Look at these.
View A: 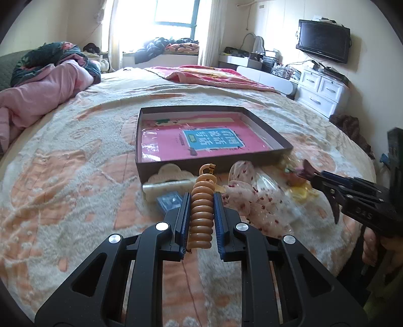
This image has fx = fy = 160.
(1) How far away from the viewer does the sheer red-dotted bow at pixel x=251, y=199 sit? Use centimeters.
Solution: 16.5
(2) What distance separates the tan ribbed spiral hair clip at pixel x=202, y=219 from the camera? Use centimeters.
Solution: 10.0
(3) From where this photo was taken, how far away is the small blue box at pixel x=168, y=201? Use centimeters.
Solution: 17.1
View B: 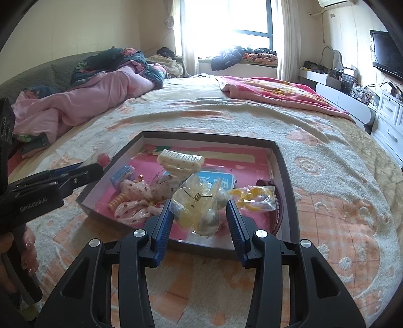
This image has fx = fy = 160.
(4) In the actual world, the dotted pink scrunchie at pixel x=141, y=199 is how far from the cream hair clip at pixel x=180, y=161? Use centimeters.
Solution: 8.4
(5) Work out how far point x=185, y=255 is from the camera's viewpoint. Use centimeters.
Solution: 15.5
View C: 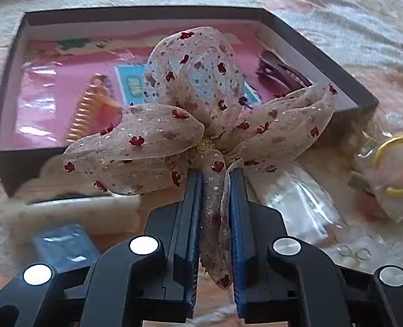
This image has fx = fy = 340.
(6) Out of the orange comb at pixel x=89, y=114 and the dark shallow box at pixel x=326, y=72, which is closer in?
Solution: orange comb
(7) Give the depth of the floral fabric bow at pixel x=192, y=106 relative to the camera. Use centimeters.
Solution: 13.5
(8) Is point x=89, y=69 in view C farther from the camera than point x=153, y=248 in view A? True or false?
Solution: True
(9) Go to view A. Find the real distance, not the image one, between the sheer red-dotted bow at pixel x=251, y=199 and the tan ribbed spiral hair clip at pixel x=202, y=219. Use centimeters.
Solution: 8.6
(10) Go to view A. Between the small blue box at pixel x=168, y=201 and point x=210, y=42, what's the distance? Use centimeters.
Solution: 301.9
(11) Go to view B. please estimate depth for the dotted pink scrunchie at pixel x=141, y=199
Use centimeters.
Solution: 19.5
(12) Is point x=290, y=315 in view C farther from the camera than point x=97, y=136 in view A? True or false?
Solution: False
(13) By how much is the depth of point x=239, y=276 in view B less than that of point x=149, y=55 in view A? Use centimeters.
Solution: 198.7
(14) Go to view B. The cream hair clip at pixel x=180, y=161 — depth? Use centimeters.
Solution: 24.0
